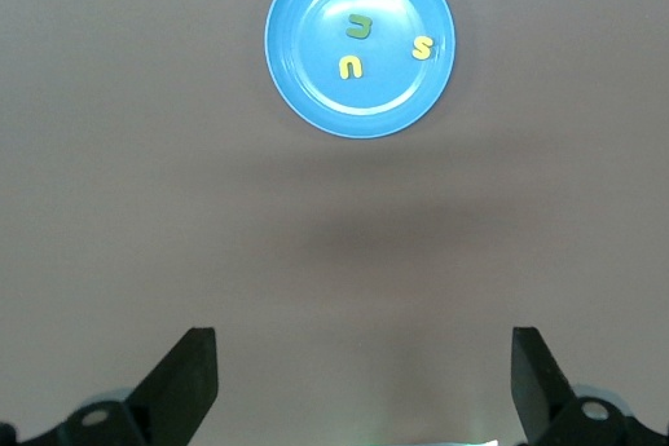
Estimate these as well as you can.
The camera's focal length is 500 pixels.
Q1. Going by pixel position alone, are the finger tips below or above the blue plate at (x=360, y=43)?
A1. Below

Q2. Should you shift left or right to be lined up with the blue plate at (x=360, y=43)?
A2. Left

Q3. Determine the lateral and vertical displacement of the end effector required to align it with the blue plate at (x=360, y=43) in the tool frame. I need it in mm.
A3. Left by 30 mm and up by 142 mm

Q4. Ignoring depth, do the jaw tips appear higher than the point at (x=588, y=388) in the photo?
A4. Yes

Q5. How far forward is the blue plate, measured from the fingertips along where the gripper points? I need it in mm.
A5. 387 mm

